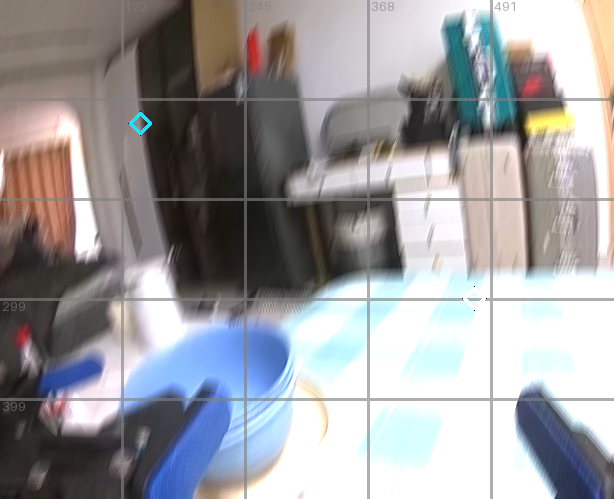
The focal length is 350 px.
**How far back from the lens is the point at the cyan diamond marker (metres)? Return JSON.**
{"estimate_m": 2.70}

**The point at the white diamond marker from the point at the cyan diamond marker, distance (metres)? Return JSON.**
{"estimate_m": 3.04}

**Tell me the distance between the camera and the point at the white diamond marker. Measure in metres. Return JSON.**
{"estimate_m": 0.57}

